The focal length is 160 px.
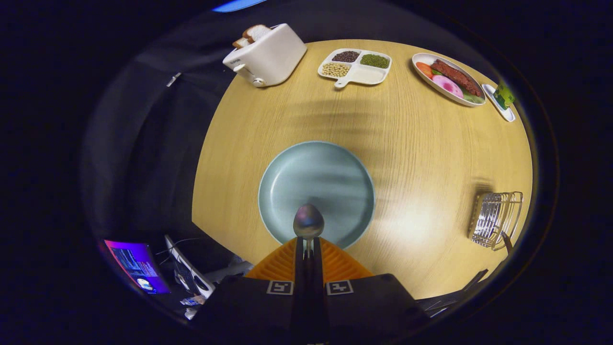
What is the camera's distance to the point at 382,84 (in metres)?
0.254

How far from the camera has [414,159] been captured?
0.718ft

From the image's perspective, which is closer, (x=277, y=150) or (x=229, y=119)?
(x=277, y=150)

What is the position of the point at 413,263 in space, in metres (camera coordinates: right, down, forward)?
(0.182, 0.172, 0.194)

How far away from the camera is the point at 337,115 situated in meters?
0.284

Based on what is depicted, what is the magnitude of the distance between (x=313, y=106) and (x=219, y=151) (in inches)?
12.31

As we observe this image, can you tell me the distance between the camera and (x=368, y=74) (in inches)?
10.03

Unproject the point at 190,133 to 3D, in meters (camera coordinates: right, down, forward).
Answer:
(-0.670, -0.292, 0.654)

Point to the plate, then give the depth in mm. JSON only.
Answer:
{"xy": [315, 191], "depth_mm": 273}

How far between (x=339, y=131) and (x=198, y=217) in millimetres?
513

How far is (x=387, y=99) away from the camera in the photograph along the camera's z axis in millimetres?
249

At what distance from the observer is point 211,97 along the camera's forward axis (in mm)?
678

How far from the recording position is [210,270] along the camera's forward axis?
813mm

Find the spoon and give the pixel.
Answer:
(309, 221)

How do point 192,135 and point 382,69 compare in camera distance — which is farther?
point 192,135

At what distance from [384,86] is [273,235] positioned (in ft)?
1.364

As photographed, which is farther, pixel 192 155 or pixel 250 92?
pixel 192 155

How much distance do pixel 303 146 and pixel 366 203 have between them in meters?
0.153

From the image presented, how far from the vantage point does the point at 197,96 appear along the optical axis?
590 mm
